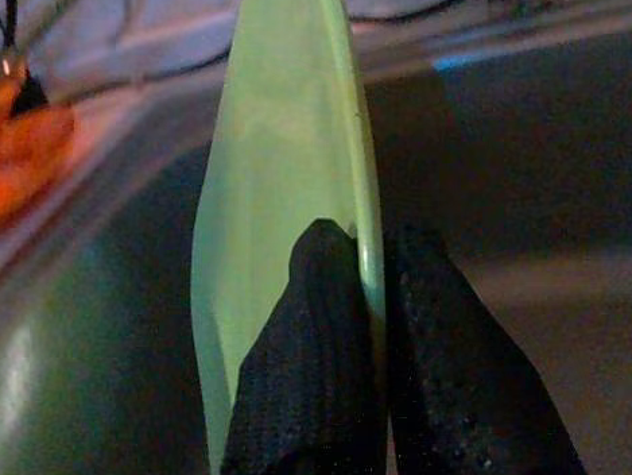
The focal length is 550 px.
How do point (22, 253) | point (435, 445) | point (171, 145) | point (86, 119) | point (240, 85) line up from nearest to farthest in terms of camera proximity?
point (435, 445), point (240, 85), point (22, 253), point (171, 145), point (86, 119)

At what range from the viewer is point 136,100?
40.2cm

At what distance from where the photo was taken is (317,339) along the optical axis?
0.067m

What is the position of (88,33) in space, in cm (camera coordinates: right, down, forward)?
(-17.8, -15.9, 41.3)

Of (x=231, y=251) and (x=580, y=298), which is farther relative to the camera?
(x=580, y=298)

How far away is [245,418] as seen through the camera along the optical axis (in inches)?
2.50

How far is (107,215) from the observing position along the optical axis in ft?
0.938

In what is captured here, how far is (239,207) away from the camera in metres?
0.207

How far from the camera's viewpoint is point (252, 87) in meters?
0.179

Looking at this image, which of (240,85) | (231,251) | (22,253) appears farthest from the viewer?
(22,253)

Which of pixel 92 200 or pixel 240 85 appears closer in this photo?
pixel 240 85

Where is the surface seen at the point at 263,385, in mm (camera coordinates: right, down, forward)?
(-6, 17, 65)

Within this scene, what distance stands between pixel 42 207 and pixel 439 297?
291mm

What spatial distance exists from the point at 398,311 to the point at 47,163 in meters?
0.310

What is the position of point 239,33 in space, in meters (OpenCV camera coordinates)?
(-0.026, -0.069, 0.179)

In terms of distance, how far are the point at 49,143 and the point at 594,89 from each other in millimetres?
325

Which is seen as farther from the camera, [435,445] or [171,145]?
[171,145]

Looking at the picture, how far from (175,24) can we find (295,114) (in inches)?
11.82

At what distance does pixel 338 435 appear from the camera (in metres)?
0.059

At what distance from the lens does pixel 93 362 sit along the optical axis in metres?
0.256

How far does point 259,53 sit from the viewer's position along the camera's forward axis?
16.8cm

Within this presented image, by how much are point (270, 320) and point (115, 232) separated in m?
0.232

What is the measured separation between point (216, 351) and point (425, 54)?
0.667 ft
